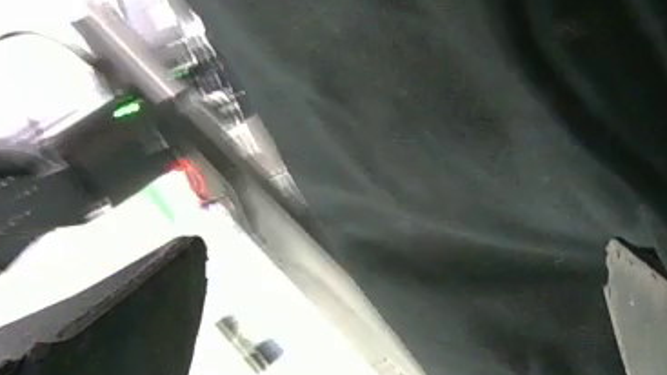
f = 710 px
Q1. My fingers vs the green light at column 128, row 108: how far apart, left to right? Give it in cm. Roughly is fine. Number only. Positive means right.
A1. -19

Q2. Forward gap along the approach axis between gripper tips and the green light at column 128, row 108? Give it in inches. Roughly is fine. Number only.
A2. 10

